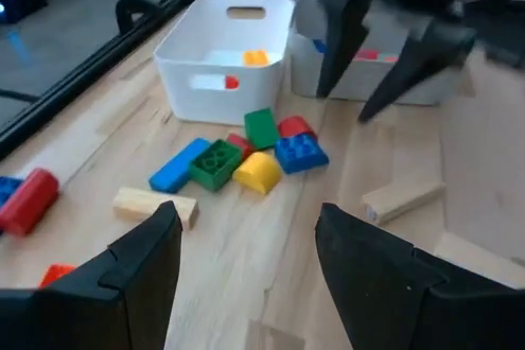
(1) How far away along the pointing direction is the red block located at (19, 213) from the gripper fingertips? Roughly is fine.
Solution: About 0.17 metres.
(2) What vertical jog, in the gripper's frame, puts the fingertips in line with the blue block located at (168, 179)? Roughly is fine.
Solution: You'd move 0.07 metres down.
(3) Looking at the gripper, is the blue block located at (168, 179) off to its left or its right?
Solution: That's left.
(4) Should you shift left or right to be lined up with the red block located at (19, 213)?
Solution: Confirmed: left.
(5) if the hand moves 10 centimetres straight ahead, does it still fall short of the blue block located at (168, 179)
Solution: yes
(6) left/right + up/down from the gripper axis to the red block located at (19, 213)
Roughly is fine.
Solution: Shift 0.19 metres left and 0.09 metres down.
